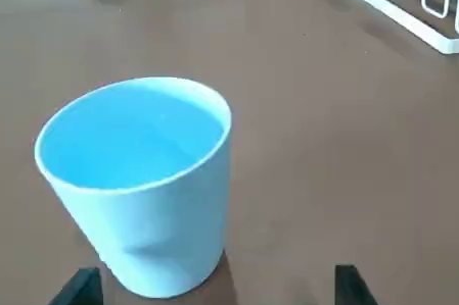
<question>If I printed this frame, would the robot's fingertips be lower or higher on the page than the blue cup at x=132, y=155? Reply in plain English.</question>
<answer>In the frame, the robot's fingertips appear lower than the blue cup at x=132, y=155.</answer>
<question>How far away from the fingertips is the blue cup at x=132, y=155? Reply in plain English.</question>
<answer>Straight-line range from the fingertips to the blue cup at x=132, y=155: 7.9 centimetres.</answer>
